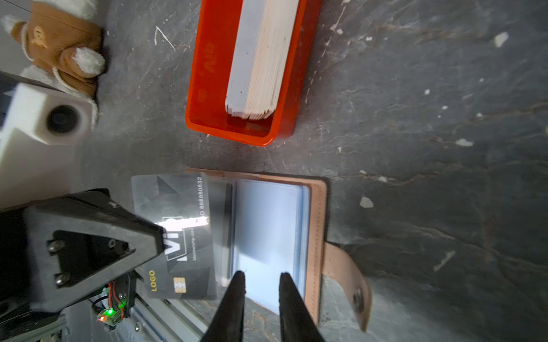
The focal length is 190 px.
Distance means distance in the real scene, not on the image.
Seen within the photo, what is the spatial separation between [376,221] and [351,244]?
0.022 meters

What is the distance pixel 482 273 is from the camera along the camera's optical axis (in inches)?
3.76

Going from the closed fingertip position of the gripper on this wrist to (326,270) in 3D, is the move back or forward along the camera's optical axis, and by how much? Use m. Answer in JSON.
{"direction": "forward", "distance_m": 0.040}

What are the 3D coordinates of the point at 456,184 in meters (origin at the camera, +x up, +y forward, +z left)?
(-0.006, 0.101, -0.102)

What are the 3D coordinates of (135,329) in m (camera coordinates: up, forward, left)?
(-0.229, 0.295, 0.196)

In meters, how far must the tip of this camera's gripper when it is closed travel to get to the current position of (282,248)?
0.058

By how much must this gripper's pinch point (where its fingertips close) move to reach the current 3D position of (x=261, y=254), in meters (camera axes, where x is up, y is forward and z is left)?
(-0.015, 0.066, 0.000)

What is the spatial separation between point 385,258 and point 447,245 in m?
0.031

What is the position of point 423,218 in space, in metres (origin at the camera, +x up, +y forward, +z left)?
(-0.025, 0.108, -0.091)

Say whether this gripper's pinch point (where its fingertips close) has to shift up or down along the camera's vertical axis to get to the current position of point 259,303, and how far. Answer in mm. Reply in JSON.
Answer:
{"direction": "down", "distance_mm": 54}

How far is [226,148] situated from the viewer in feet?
0.643

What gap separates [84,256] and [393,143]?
222 millimetres

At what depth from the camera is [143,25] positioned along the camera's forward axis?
0.299 meters

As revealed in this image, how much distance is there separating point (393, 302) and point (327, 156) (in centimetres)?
9.3

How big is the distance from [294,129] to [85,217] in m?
0.154

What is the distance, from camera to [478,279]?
0.096m

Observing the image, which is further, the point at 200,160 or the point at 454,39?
the point at 200,160

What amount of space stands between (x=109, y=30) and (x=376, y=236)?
0.554 m

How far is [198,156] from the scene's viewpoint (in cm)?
22.1

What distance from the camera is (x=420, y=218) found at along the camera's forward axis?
0.358 feet

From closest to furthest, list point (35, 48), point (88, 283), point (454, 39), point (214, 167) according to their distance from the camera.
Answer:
point (454, 39) < point (88, 283) < point (214, 167) < point (35, 48)

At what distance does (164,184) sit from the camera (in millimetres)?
129

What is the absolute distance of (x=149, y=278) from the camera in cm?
13.9

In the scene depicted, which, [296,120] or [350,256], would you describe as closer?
[350,256]

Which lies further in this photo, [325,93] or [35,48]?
[35,48]

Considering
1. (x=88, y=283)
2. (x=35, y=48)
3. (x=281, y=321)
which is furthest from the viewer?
(x=35, y=48)

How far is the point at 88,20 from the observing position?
14.55 inches
